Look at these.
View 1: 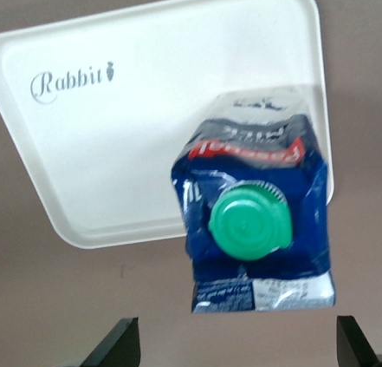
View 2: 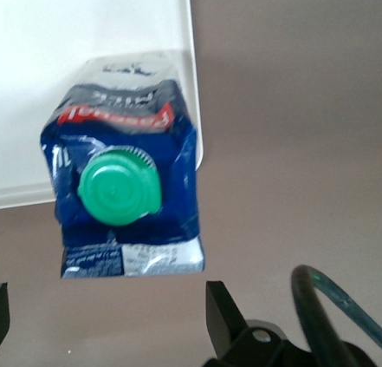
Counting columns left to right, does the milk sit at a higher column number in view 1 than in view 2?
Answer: Yes
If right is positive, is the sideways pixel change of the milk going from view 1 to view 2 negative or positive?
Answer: Negative
